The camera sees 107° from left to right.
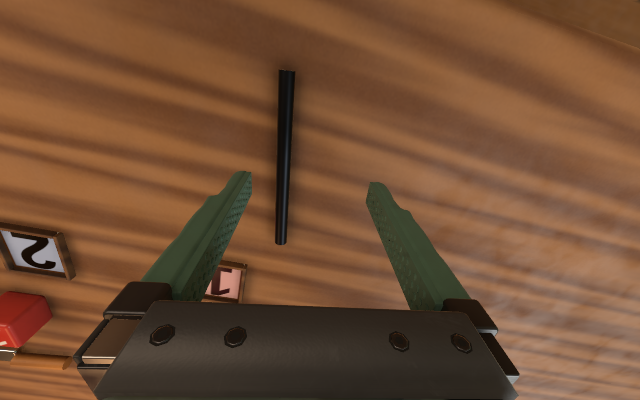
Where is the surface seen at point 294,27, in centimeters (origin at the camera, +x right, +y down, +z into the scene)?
(-1.7, -11.5, 16.0)

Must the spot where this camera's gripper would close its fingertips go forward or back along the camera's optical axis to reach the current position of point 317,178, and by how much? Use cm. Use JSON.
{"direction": "forward", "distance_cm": 4.5}

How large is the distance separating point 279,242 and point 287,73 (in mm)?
145

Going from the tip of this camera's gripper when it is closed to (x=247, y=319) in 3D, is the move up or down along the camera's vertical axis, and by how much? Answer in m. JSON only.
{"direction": "down", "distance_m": 0.037}

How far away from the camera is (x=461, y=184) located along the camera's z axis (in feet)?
0.71

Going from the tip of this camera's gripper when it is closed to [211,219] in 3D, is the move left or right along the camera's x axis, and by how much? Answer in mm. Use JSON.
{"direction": "left", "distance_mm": 42}

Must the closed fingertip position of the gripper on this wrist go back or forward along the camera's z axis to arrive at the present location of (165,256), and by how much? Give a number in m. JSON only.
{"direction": "back", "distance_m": 0.084}

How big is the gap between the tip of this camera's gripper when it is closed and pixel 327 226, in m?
0.08

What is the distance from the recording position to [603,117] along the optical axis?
19.1cm

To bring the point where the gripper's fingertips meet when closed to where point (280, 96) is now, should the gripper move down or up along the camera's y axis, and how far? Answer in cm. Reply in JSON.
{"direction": "up", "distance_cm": 6.5}

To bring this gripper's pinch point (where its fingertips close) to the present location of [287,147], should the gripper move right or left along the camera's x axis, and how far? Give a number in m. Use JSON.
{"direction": "left", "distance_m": 0.019}

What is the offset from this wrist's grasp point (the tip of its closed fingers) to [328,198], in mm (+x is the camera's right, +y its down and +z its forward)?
(14, 7, 54)

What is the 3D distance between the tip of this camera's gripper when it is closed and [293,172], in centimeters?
4.7

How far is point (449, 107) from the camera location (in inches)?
7.31

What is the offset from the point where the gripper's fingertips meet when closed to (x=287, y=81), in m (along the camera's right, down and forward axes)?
(-0.016, -0.073, -0.003)

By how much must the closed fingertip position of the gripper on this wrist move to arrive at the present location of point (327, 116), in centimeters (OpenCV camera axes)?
(1.2, -5.7, 2.0)

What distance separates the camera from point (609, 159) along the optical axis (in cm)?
20.8

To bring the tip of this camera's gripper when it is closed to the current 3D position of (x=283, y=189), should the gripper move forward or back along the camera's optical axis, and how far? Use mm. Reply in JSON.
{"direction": "forward", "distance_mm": 36}
